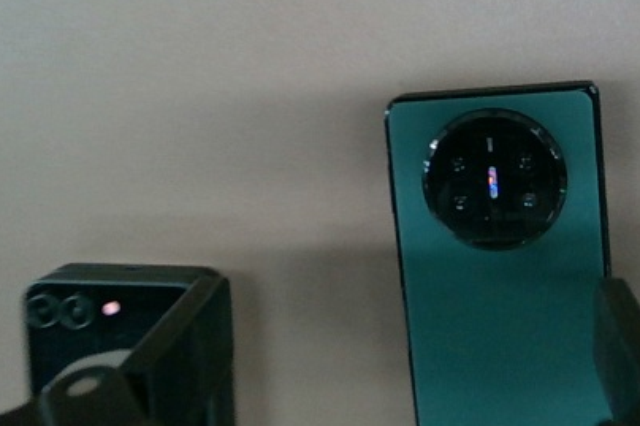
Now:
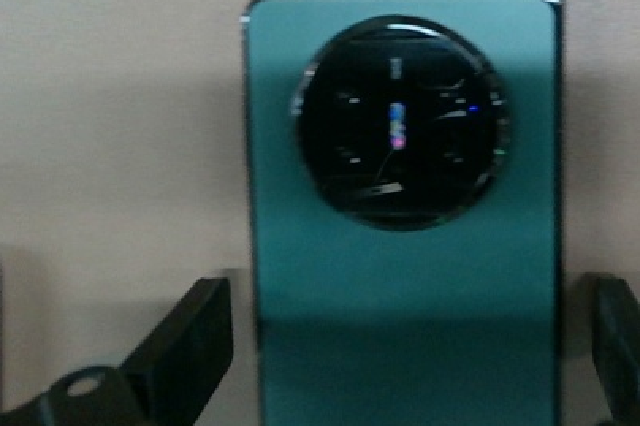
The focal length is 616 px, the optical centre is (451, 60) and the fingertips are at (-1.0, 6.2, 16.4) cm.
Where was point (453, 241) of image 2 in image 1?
[533, 255]
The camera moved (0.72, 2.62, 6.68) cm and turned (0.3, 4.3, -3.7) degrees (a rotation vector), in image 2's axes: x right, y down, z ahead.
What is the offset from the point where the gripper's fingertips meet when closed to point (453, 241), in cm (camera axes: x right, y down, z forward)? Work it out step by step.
Match in image 1: (533, 255)
Lens distortion: small
Corrected for the turn = (533, 255) rotated by (-0.3, -4.3, 3.7) degrees = (474, 261)
Parallax in x = 474 - 453 = 21 px
Pixels from centre = 474 - 451 = 23 px
Depth = (focal length * move right - pixels from centre * move ahead) / parallax = (616 * 0.72 - 23 * 6.68) / 21 = (443.52 - 153.64) / 21 = 289.88 / 21 = 13.8 cm
Right of the camera = (x - centre x) * depth / focal length = (453 - 451) * 13.8 / 616 = 0.0 cm
Down from the camera = (y - centre y) * depth / focal length = (241 - 60) * 13.8 / 616 = 4.1 cm
Offset = (right, down, depth) - fingertips = (0.0, 4.1, 13.8) - (-1.0, 6.2, 16.4) = (1.0, -2.1, -2.6) cm
Is that point where the fingertips would close? no
